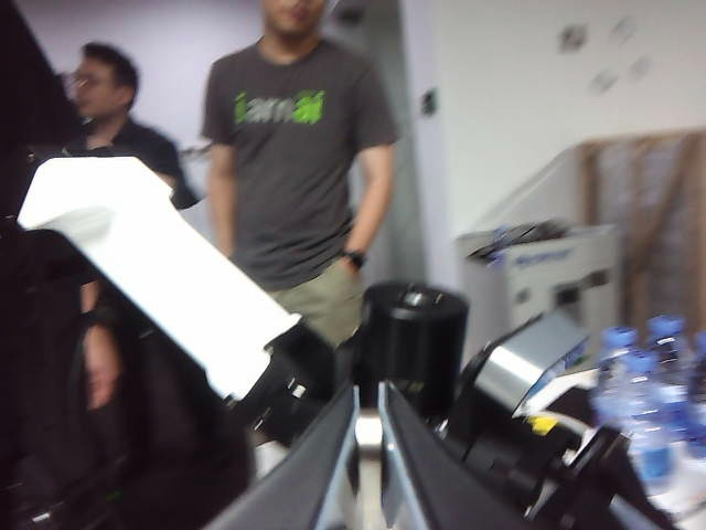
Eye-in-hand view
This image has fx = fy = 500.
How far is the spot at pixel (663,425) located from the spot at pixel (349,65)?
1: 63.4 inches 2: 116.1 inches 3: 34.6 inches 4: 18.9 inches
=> 3
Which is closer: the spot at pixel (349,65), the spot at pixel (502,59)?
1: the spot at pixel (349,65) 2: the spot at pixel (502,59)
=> 1
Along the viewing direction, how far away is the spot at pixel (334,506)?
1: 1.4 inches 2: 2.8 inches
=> 2
